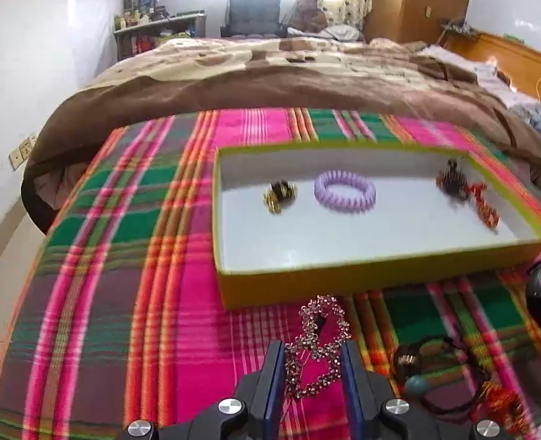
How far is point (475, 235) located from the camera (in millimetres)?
223

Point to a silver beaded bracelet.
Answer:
(319,345)

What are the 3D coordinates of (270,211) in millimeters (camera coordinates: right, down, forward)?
(0, -7, 242)

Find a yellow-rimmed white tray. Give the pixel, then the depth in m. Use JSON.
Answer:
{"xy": [368, 271], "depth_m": 0.164}

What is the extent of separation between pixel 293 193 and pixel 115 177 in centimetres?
19.1

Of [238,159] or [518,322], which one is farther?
[238,159]

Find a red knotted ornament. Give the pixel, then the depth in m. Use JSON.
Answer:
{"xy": [505, 403], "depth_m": 0.098}

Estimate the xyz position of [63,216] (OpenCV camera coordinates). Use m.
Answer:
(-0.204, -0.013, 0.245)

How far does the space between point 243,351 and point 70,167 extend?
83.1 centimetres

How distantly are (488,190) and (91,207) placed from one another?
0.40 meters

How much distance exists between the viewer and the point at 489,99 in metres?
0.91

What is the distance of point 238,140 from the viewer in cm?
34.8

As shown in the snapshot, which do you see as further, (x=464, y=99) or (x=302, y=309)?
(x=464, y=99)

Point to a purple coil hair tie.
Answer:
[344, 189]

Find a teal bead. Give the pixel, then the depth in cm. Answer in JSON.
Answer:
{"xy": [416, 386], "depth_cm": 12.2}

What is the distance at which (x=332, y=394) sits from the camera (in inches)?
5.17

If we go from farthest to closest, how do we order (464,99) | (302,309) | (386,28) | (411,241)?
1. (386,28)
2. (464,99)
3. (411,241)
4. (302,309)

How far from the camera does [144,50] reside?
2147 millimetres

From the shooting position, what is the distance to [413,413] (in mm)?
62

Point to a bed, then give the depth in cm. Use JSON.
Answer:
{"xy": [294, 75], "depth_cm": 81.8}

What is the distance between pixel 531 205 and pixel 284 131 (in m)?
0.33

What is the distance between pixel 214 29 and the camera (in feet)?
7.71

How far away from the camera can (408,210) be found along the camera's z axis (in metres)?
0.24
